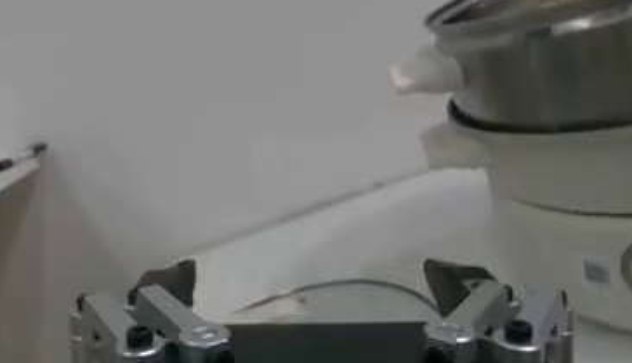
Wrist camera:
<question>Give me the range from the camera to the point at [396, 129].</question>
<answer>The depth is 0.755m.</answer>
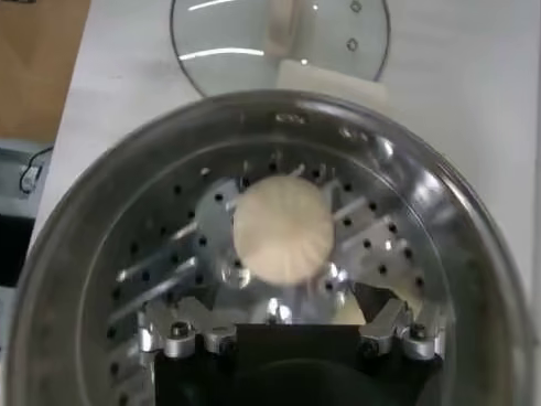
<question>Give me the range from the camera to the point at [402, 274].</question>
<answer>The depth is 0.275m.</answer>
